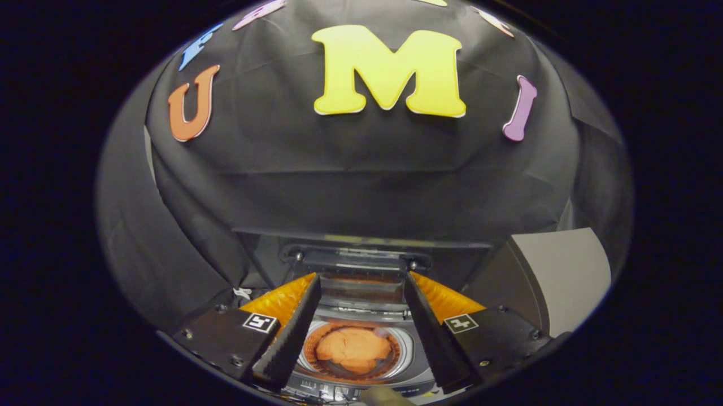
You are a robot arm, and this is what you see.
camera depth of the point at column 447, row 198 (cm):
54.5
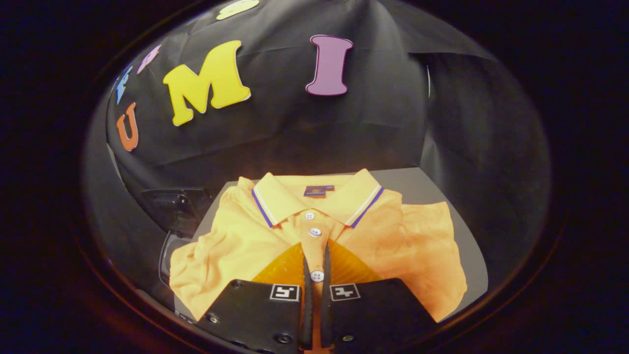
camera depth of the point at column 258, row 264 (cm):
10.8
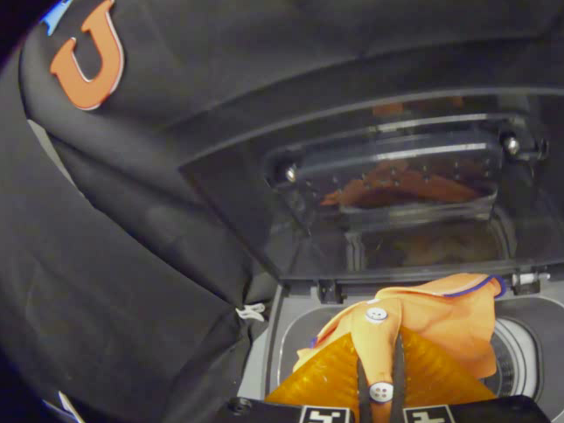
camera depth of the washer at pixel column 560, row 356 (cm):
12.5
